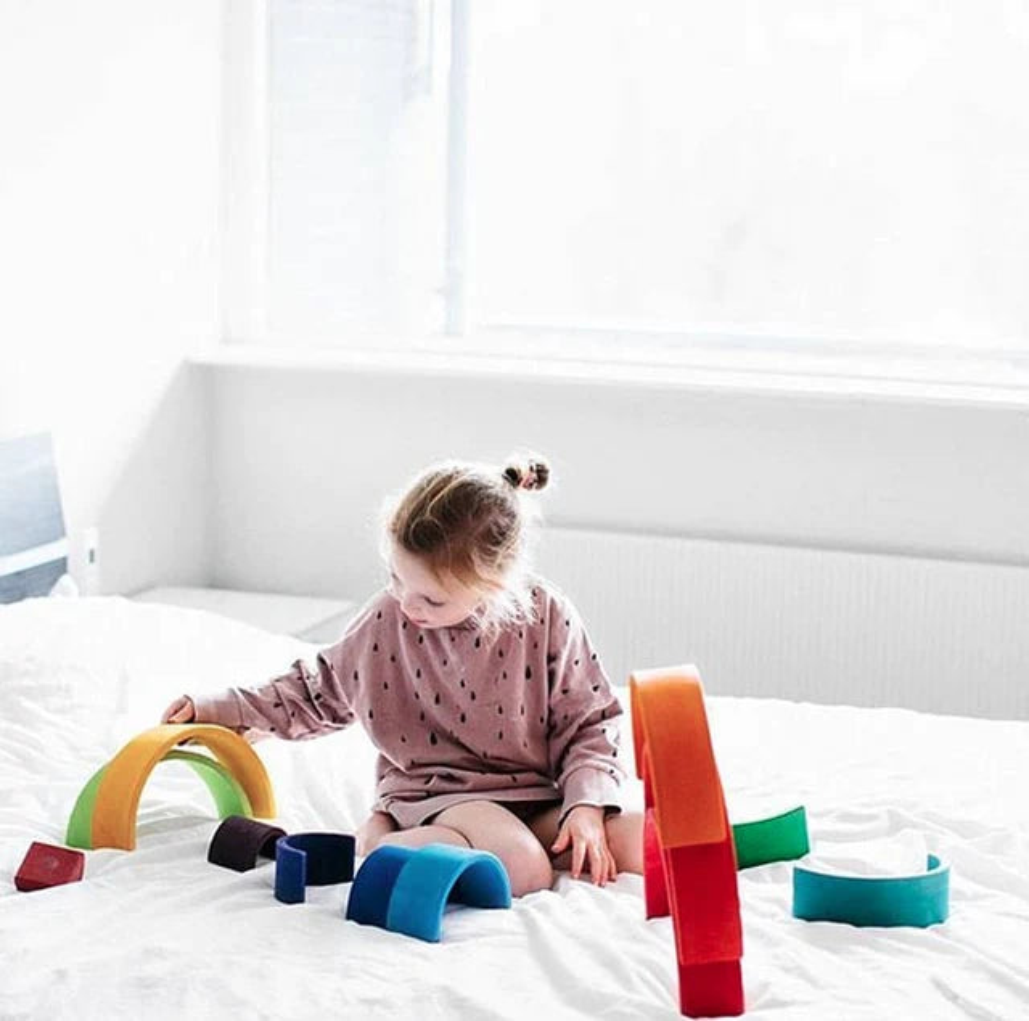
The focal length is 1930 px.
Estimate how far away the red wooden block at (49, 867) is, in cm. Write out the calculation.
Edges: (15, 871), (84, 871)
True size ≈ 7.3 cm
Size in the image = 84 - 15 = 69 px
Depth = focal length × true size / size in the image = 1930 × 7.3 / 69 = 204.2 cm
